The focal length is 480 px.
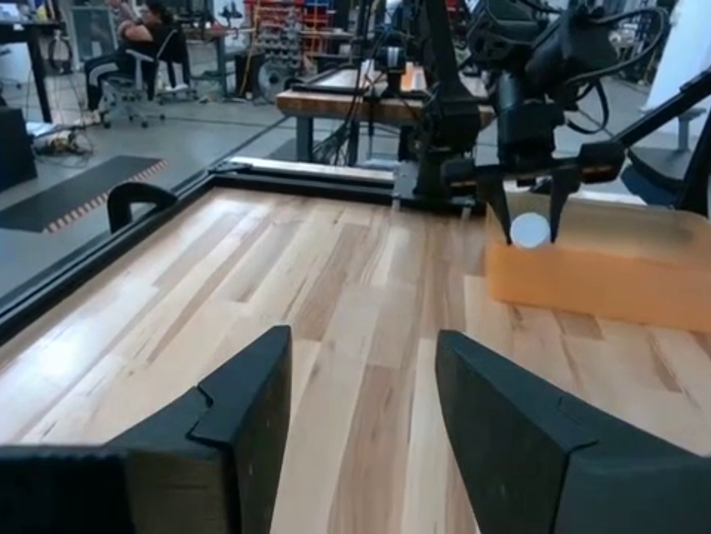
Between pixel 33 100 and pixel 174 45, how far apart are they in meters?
1.404

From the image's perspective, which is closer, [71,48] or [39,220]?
[39,220]

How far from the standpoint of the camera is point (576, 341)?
0.470 meters

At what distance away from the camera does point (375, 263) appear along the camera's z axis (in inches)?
23.27

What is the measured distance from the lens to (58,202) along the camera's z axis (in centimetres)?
293.9

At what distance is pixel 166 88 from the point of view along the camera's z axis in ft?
16.706

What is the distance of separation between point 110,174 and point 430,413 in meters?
3.682

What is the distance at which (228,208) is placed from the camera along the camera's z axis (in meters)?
0.726

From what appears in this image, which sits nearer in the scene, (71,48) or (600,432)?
(600,432)

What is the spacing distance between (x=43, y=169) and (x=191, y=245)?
3656 millimetres

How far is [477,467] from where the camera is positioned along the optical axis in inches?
3.37

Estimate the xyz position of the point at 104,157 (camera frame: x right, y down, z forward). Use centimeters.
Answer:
(-205.7, -89.2, 379.7)

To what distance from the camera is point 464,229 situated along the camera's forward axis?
703 mm

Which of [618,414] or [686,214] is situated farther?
[686,214]

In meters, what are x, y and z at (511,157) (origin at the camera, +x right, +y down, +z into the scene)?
(0.173, -0.121, 0.545)

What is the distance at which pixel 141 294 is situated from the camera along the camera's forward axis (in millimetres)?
496

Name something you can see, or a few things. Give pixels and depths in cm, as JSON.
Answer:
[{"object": "basket", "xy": [634, 275], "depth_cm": 47.9}, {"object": "bottle", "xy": [529, 229], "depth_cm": 49.7}]

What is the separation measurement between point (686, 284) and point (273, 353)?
508 mm
